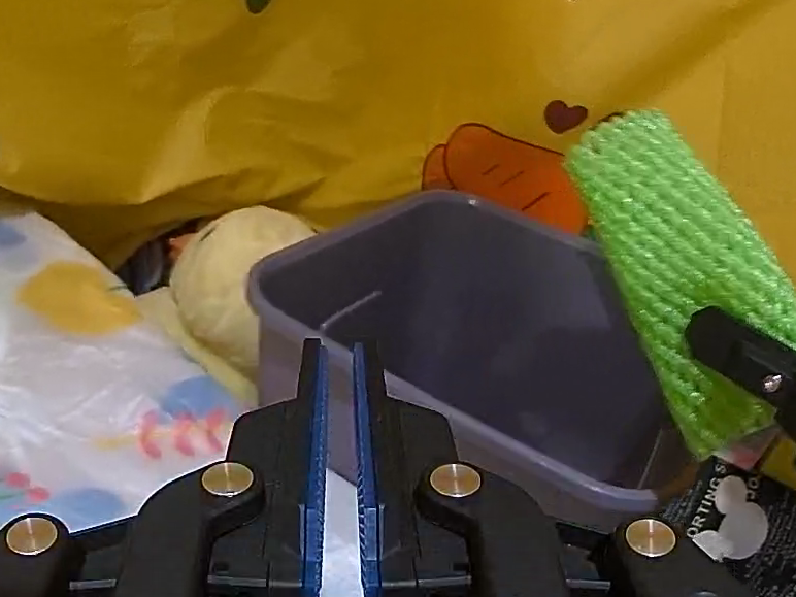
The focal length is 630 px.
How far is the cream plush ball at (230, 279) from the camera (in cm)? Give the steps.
Real size ≈ 11.4 cm
Edges: (204, 344), (261, 207)
Size in pixels = √((261 - 204)² + (344 - 207)²) = 148 px
Depth = focal length × real size / size in pixels = 630 × 11.4 / 148 = 48.5 cm
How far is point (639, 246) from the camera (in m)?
0.20
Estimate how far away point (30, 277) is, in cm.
36.1
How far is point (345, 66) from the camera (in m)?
0.60
